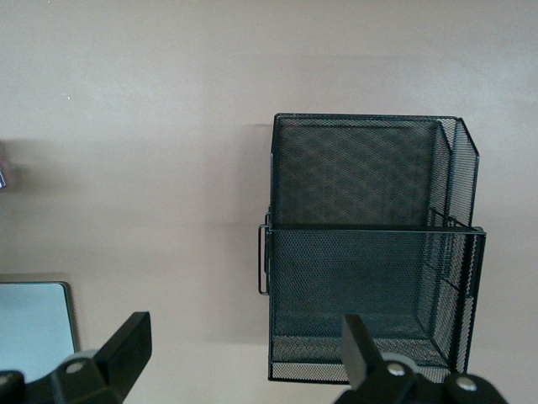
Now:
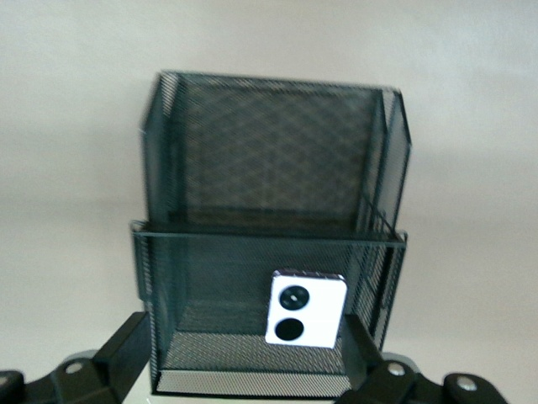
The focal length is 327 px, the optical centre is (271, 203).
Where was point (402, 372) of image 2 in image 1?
on the gripper
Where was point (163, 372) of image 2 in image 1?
[273, 363]
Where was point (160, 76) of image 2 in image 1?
[276, 117]
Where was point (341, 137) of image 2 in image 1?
[409, 161]
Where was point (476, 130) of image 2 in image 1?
[524, 150]
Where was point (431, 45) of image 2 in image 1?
[477, 85]
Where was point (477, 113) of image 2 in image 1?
[523, 135]
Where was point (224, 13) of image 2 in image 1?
[313, 72]
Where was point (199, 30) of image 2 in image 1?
[294, 85]
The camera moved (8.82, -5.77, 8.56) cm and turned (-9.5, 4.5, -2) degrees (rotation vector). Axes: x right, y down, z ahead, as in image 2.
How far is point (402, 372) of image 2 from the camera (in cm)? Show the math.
Same point in image 1: it moves with the camera, so can't triangulate
Estimated depth ≈ 10.3 cm
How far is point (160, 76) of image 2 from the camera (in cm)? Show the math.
Same point in image 1: (276, 117)
Lens distortion: small
Without the rotation = (276, 117) rotated by (9.5, -4.5, 2) degrees = (254, 55)
Disparity in x = 254 − 160 = 94 px
Pixels from centre = 254 − 271 = -17 px
Depth = (focal length × move right − pixels from centre × move ahead) ÷ disparity = (327 × 8.82 − (-17) × 8.56) ÷ 94 = (2884.14 − (-145.52)) ÷ 94 = 3029.66 ÷ 94 = 32.2 cm
